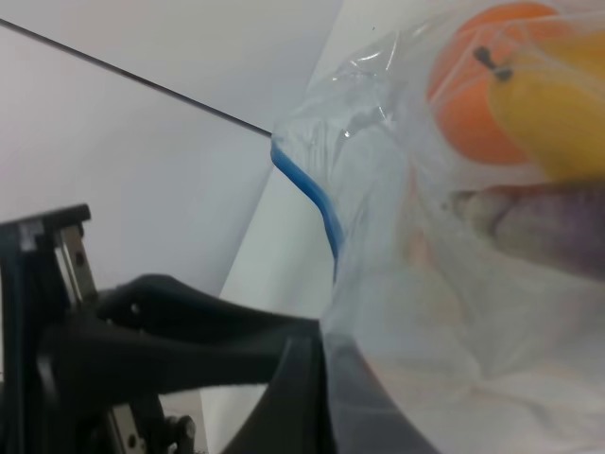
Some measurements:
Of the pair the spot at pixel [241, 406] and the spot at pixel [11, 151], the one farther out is the spot at pixel [11, 151].
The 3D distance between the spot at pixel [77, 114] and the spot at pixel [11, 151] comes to 8.8 centimeters.
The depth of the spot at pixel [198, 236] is 77.9 centimeters.
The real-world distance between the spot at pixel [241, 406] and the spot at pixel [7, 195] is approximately 39.1 centimeters.
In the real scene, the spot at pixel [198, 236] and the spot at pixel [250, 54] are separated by 25.0 centimeters, point to point.
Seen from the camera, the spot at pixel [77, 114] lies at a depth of 68.1 centimeters.
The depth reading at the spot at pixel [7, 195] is 70.3 centimeters.
